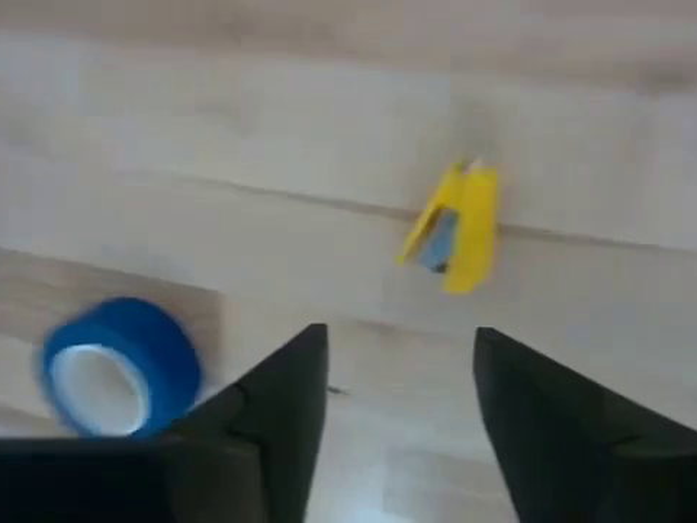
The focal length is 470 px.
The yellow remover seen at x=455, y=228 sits 15 cm from the camera.
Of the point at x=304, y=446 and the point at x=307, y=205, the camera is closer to the point at x=304, y=446.
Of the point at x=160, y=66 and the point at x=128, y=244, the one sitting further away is the point at x=128, y=244.
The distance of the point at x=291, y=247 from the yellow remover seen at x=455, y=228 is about 7 cm.
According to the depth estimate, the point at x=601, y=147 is 14 cm from the camera.
